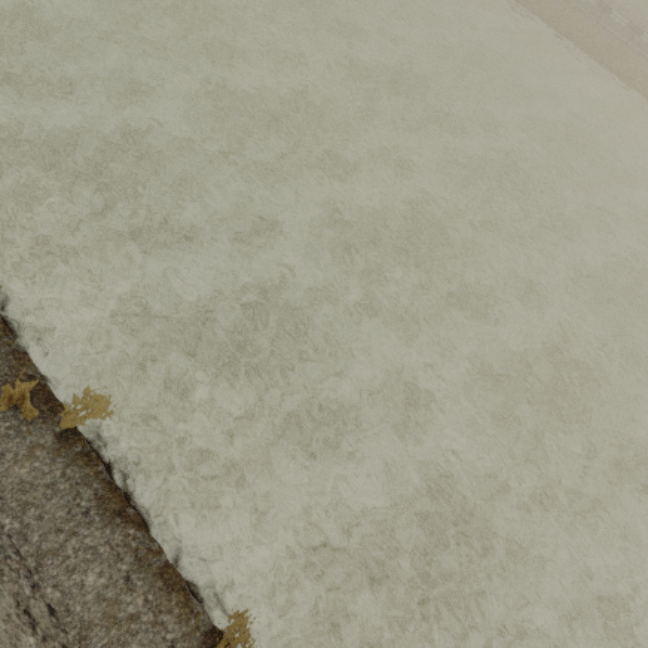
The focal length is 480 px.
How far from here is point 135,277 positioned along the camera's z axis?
9.86 metres

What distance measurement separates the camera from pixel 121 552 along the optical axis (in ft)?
21.9

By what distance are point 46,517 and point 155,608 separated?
1791mm

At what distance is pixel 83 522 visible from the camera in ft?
22.0

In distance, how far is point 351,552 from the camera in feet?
27.3

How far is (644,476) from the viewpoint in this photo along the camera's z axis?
34.3 ft

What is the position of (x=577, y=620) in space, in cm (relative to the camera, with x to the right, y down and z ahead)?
(458, 530, 861)

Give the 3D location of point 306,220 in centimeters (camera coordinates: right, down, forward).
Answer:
(-39, -262, 1183)

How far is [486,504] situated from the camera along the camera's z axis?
9328 millimetres

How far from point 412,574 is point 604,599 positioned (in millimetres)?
3862

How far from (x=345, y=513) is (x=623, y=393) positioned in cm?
788

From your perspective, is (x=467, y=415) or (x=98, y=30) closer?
(x=467, y=415)

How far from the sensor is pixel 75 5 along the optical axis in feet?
44.8

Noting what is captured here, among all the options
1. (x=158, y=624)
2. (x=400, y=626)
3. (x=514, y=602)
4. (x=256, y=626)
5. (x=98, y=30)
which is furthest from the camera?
(x=98, y=30)

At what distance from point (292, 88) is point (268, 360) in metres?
9.35

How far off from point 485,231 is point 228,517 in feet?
32.8

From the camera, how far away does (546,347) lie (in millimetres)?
11714

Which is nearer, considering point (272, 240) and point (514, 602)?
point (514, 602)

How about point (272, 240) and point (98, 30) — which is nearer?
point (272, 240)

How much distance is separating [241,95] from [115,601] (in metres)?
12.4

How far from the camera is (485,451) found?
9896 millimetres

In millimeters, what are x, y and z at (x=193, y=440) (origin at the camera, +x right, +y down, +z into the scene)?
(-2195, 1970, 8600)

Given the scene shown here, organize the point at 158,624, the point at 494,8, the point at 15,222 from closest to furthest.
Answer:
the point at 158,624
the point at 15,222
the point at 494,8
